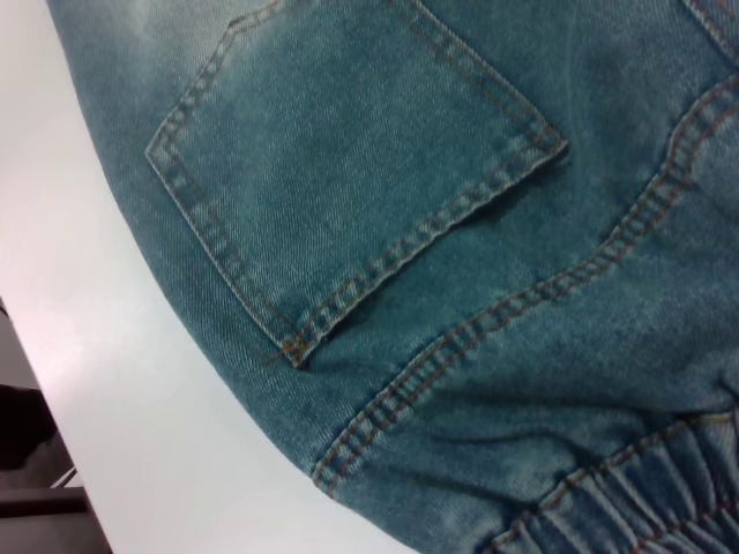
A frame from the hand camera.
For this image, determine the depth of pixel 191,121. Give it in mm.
~284 millimetres
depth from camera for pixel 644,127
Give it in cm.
~20.9 centimetres
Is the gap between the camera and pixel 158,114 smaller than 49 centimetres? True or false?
true
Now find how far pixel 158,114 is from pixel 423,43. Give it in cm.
~11.5 centimetres
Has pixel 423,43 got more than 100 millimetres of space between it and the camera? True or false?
true
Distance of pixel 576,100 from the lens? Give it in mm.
~222 millimetres
